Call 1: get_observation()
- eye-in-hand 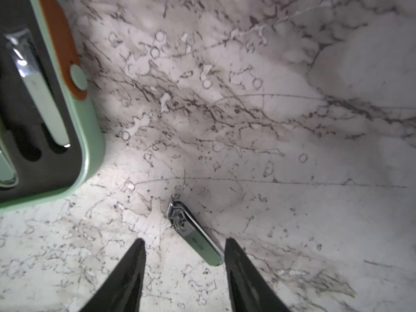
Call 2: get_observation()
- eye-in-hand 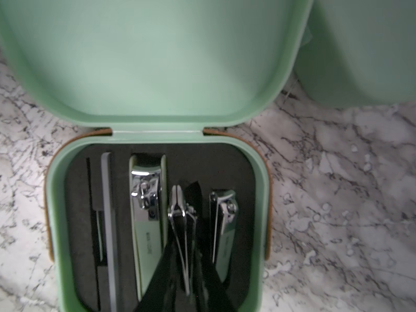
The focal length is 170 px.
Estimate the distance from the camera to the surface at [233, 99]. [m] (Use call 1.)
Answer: It's roughly 0.106 m from the lens.
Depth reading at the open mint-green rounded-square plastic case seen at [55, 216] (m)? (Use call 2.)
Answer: It's roughly 0.080 m from the lens.
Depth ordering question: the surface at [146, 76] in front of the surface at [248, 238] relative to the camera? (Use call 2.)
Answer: yes
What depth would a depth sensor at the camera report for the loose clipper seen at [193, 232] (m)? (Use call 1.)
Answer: That's 0.112 m.
